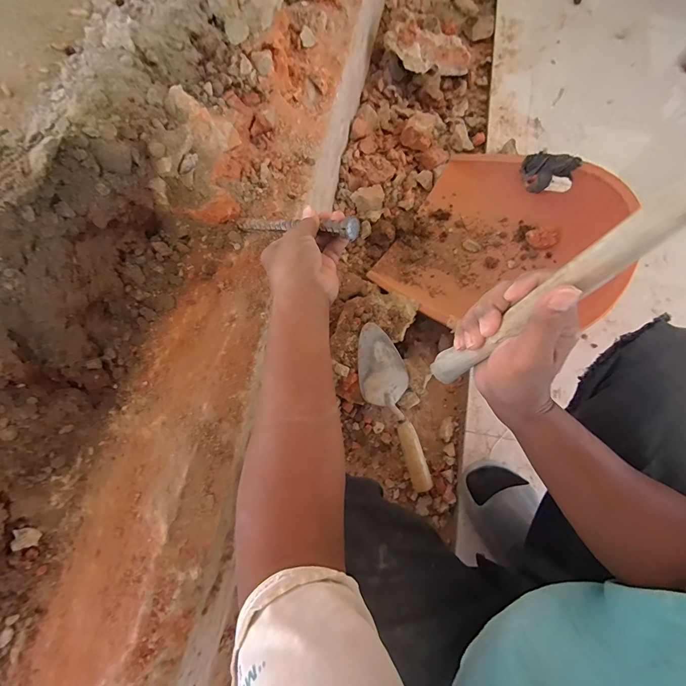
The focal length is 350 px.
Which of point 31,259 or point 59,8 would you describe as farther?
point 59,8

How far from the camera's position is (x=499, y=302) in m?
0.284

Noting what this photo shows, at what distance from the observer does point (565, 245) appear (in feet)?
2.329

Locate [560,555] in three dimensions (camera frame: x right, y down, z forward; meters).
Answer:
(0.234, 0.228, 0.381)

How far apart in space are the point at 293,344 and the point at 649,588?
345mm

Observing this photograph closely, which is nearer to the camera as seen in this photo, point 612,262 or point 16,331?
point 612,262

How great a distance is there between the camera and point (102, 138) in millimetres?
367

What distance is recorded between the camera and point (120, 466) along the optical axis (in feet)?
1.284

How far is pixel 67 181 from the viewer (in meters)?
0.369

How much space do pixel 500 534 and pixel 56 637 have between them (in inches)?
22.73

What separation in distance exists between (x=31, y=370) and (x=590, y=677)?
53.3 cm

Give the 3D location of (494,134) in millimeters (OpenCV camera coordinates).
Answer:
(369, -509, 866)

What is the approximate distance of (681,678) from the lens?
7.73 inches

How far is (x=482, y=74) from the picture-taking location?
94.8cm

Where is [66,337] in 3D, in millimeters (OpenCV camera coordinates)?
(-303, -6, 388)

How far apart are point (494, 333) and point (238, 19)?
57.4cm

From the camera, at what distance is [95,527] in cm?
37.5

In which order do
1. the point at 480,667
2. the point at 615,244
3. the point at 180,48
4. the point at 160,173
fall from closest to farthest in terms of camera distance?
the point at 615,244 < the point at 480,667 < the point at 160,173 < the point at 180,48

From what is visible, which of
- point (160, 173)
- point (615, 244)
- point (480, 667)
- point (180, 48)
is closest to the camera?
point (615, 244)

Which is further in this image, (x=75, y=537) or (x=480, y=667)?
(x=75, y=537)

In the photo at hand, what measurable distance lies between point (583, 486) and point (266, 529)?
10.39 inches

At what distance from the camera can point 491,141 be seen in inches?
33.90

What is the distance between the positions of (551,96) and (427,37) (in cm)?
35.8
